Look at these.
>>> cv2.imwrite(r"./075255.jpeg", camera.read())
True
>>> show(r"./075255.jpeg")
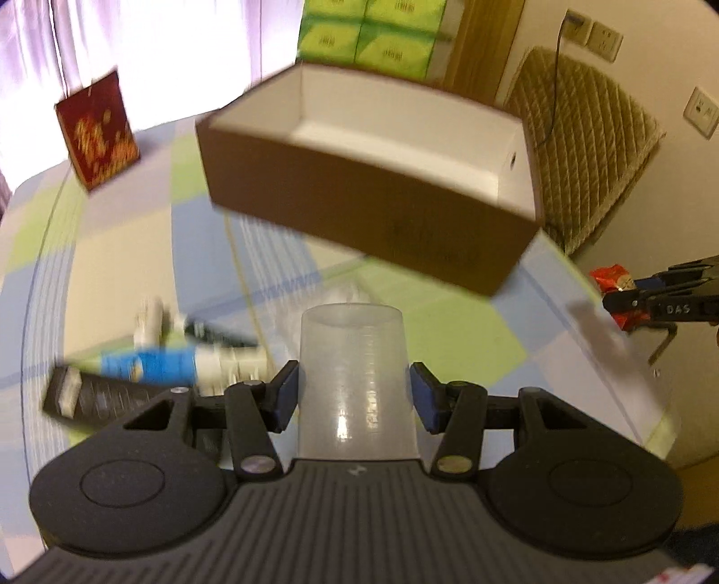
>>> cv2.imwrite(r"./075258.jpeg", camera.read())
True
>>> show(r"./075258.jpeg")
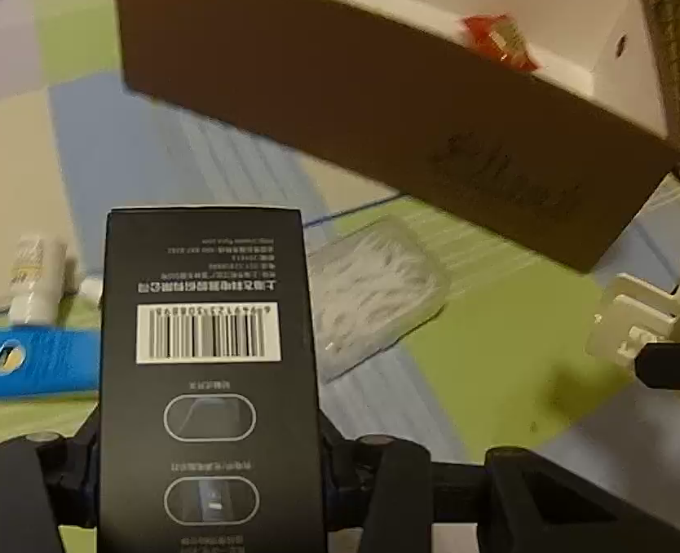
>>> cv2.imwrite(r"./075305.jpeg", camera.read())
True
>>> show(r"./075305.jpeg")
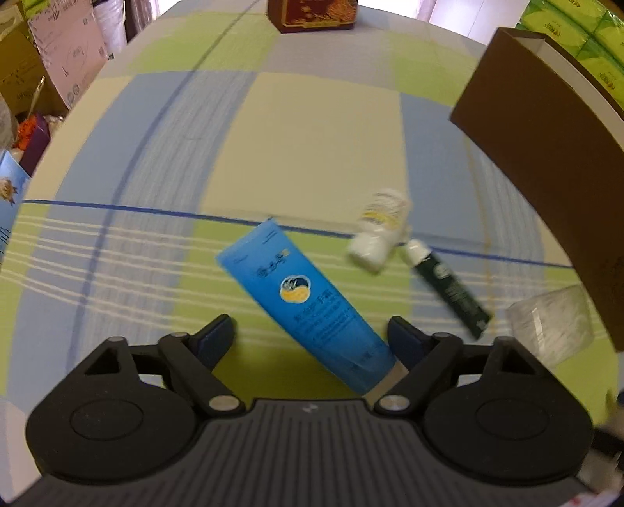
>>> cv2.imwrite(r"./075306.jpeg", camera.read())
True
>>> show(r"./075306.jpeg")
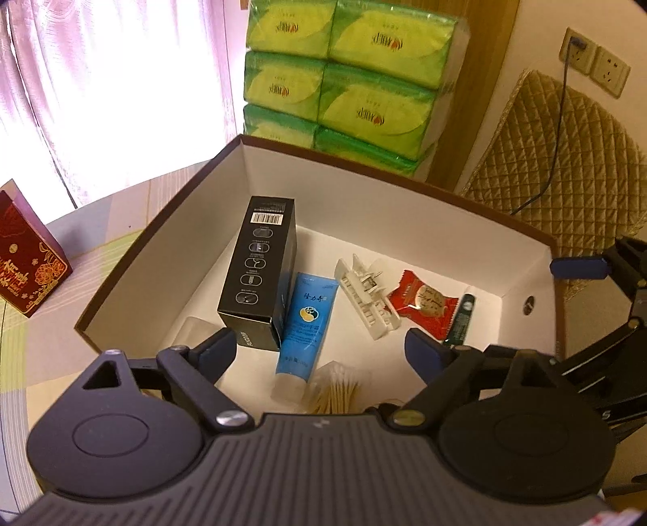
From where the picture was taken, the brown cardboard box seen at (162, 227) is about 220mm away.
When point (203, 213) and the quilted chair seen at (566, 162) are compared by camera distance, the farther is the quilted chair seen at (566, 162).
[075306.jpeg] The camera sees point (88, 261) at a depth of 314mm.
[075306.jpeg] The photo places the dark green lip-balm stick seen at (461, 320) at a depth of 282mm.
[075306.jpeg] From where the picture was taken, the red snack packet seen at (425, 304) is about 277mm away.
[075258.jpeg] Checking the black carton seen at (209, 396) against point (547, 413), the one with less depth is the black carton seen at (209, 396).
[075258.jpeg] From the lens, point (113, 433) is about 103mm away.
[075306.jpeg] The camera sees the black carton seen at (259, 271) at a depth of 231mm.
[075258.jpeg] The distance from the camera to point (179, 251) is 119mm.
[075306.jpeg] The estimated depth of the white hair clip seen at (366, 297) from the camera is 261mm.
